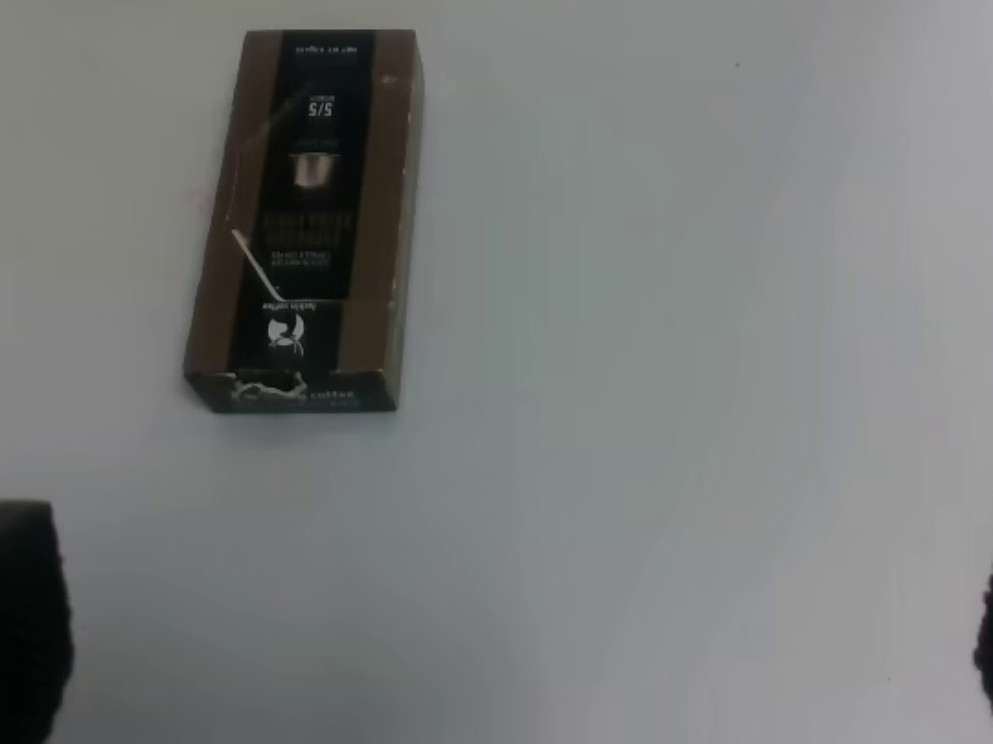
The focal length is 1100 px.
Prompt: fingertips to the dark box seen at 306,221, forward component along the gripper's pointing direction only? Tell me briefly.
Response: Roughly 27.5 cm.

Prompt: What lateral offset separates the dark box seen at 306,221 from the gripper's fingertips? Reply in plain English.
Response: Roughly 7.2 cm to the left for the dark box seen at 306,221.

